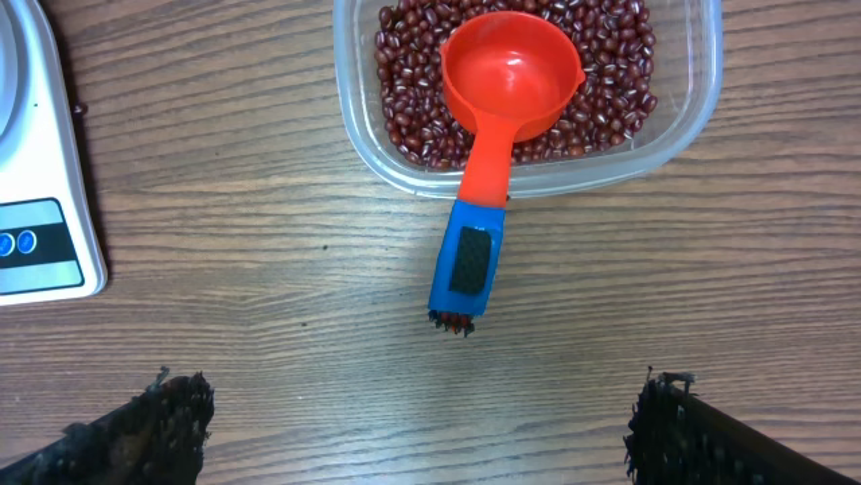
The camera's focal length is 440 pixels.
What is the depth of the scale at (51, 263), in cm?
26.4
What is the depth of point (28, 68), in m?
0.24
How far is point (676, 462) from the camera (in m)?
0.08
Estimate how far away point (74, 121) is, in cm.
27.1
